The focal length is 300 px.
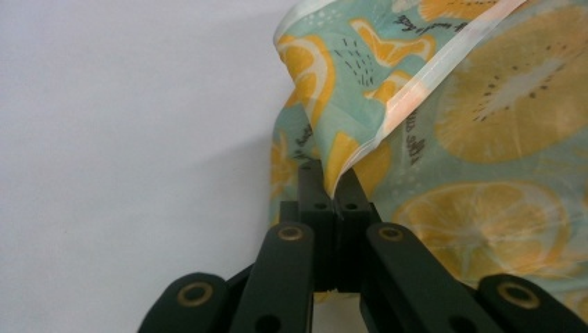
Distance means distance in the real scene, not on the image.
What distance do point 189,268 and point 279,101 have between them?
11.2cm

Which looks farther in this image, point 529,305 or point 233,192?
point 233,192

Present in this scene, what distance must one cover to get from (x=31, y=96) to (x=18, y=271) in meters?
0.085

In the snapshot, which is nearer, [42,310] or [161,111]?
[42,310]

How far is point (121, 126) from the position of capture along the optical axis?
16.0cm

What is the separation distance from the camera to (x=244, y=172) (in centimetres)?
17.4

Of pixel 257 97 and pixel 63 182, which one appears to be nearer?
pixel 63 182

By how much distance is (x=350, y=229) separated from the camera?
0.079 meters

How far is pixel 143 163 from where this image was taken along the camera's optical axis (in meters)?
0.157

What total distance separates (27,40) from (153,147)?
0.287ft

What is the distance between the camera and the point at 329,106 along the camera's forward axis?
3.52 inches

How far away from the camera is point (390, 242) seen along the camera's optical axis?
6.8 centimetres

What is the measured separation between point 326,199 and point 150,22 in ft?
0.561

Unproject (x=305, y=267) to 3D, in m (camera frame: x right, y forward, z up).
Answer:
(0.002, 0.061, -0.020)

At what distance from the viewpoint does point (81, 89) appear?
16.0cm

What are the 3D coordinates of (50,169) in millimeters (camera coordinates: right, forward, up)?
(-117, 143, -2)

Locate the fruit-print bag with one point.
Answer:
(445, 139)

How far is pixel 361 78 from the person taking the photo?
0.093 m
